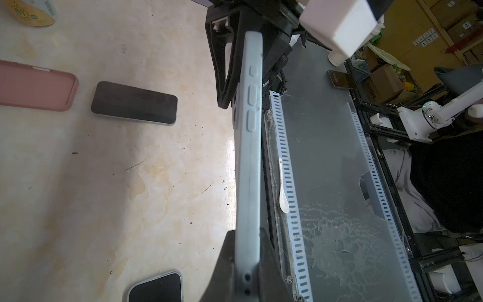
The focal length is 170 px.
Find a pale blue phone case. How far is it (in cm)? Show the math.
Pixel: (248, 156)
Edge pixels: (235, 165), (260, 165)
Size in pixels = 260 − 235 = 25 px
True size ≈ 1.2 cm
Depth = focal length × true size ÷ size in pixels = 170 × 1.2 ÷ 25 = 8.2 cm
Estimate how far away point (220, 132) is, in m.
0.410
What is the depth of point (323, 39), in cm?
9.9
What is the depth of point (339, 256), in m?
0.410
